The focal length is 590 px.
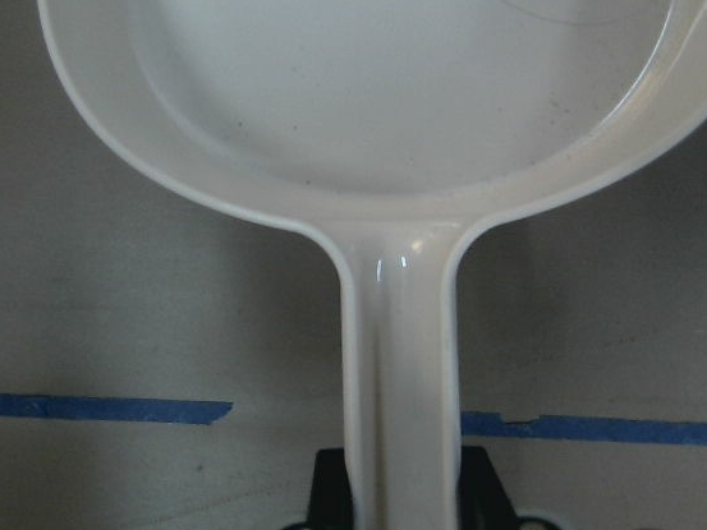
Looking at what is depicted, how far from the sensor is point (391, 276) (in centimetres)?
16.2

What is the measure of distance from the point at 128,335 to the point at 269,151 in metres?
0.098

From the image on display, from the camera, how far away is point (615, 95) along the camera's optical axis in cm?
20.0

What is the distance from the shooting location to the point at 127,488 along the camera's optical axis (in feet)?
0.826

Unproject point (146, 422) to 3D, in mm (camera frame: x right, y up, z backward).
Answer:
(-87, -66, -248)

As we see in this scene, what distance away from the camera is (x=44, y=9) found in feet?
0.560

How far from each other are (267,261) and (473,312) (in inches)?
3.35

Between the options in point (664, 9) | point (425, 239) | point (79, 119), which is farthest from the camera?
point (79, 119)

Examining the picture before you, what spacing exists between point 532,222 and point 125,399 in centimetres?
18.1

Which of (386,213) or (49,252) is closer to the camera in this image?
(386,213)

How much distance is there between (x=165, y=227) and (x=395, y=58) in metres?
0.111

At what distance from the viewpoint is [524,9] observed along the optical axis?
21.1cm

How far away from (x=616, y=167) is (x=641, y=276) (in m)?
0.094

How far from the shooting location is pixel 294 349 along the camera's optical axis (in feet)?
0.797

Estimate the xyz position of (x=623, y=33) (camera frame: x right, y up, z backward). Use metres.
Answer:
(0.092, 0.079, -0.202)

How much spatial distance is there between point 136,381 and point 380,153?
13.7 cm

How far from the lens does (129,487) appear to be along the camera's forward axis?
252 millimetres

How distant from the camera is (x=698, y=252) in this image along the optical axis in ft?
0.766

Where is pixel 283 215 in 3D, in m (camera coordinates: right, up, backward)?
(-0.020, 0.014, -0.167)

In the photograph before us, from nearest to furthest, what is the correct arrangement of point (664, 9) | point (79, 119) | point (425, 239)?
1. point (425, 239)
2. point (664, 9)
3. point (79, 119)

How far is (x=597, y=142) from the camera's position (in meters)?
0.193
